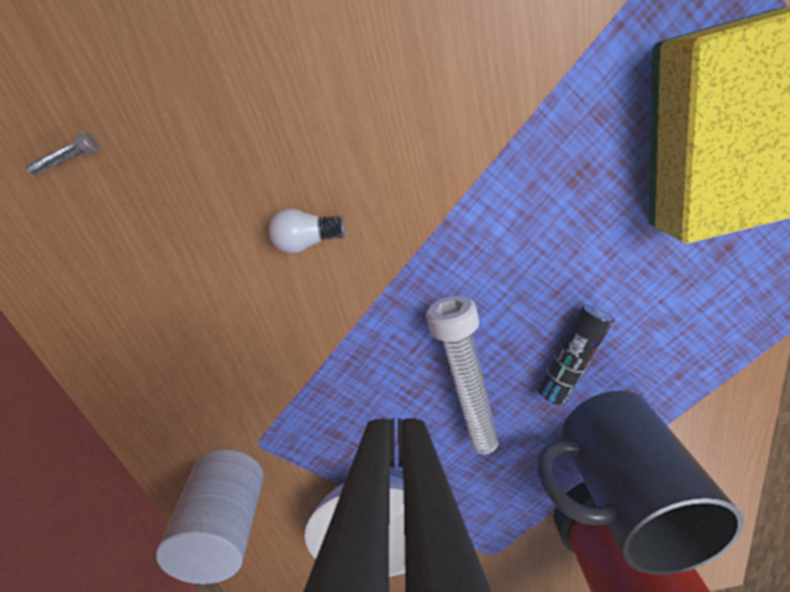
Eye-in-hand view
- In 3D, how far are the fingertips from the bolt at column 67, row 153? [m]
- 0.22 m.
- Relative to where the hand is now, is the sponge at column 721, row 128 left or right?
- Right.
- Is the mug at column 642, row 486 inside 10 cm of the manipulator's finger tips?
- No.
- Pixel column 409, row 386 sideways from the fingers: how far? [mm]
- Right by 10 mm.
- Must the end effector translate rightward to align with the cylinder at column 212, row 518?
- No.
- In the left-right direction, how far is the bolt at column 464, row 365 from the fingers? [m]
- Right by 0.04 m.
